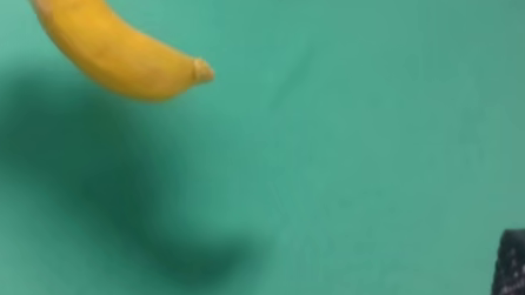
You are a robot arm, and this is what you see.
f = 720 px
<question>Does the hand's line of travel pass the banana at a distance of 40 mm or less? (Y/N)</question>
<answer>N.</answer>
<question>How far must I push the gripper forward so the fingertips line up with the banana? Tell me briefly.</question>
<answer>About 234 mm.</answer>
